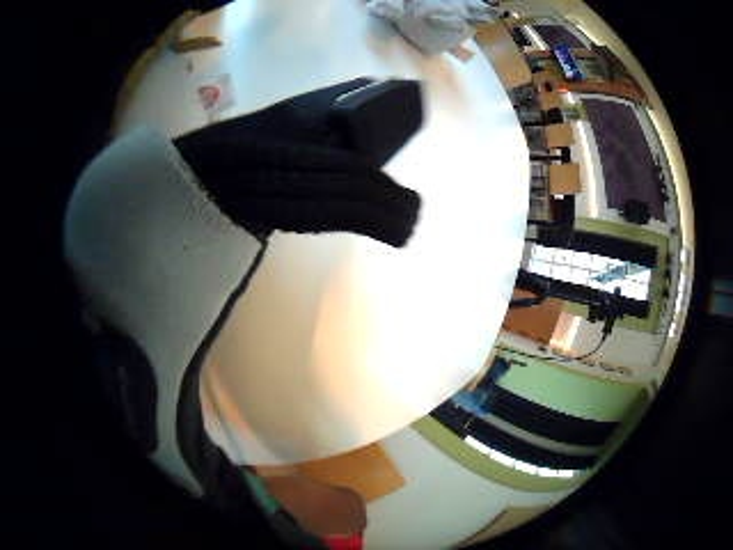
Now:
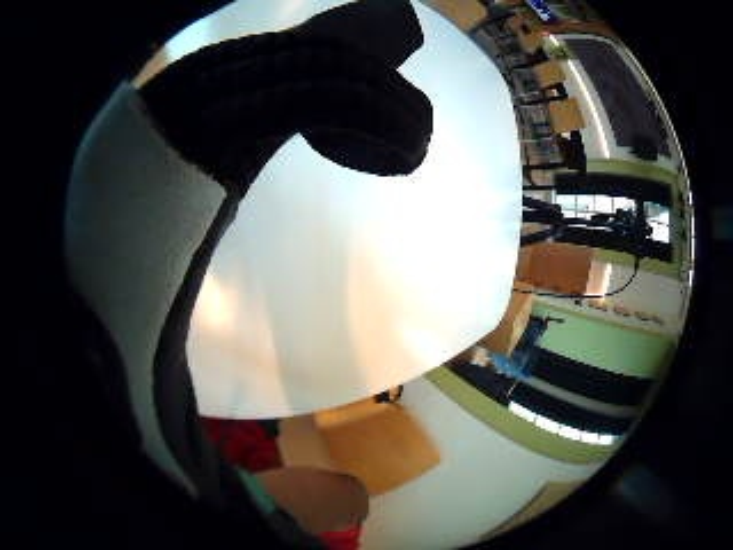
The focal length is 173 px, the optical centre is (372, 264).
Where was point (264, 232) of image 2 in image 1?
[361, 338]
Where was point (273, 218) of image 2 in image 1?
[372, 327]
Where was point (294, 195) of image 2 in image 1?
[393, 307]
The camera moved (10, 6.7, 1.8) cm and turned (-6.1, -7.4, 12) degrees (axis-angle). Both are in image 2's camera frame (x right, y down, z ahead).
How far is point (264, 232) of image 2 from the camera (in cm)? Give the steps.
Same point in image 1: (361, 338)
Lens distortion: too large to triangulate
Estimated depth ≈ 11.5 cm
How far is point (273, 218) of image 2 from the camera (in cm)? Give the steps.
Same point in image 1: (372, 327)
Lens distortion: too large to triangulate
Estimated depth ≈ 11.6 cm
